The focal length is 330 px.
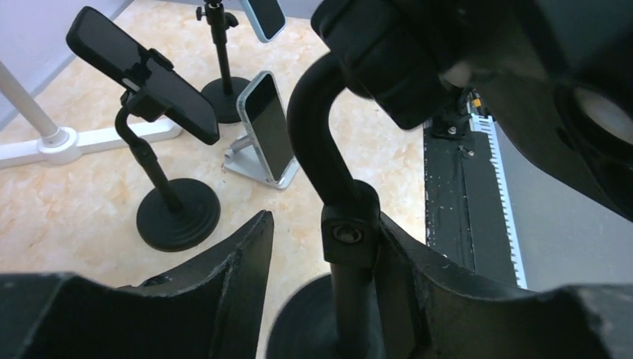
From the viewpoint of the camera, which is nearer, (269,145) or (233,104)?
(269,145)

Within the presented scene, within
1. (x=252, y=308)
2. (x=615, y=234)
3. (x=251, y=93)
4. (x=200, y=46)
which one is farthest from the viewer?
(x=200, y=46)

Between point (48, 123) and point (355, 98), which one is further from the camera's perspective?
point (355, 98)

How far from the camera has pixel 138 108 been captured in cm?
28.6

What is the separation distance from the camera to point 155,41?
70.8 centimetres

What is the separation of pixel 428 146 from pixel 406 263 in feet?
1.672

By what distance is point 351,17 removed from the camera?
0.272ft

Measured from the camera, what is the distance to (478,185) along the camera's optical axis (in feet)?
1.681

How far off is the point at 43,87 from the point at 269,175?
1.648 feet

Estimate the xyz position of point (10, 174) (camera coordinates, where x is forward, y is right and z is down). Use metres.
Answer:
(0.498, -0.464, -0.008)

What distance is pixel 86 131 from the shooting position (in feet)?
1.816

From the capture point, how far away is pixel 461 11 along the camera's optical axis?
2.98 inches

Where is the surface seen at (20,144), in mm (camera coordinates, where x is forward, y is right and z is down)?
(506, -457, -54)

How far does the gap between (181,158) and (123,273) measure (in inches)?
7.49

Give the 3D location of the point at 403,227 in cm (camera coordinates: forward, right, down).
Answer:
(47.3, 12.6, 6.8)

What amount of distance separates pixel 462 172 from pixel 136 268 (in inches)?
19.49

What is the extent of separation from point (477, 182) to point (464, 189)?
1.10 inches

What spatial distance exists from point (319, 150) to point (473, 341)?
0.069 metres

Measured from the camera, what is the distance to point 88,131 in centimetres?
52.6

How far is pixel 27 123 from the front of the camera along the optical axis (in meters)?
0.558

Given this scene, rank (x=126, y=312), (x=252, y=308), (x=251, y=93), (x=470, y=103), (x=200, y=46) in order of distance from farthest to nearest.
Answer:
(x=200, y=46) > (x=470, y=103) > (x=251, y=93) > (x=252, y=308) > (x=126, y=312)

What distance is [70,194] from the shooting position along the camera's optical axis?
1.585 ft

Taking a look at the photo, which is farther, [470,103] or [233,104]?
[470,103]
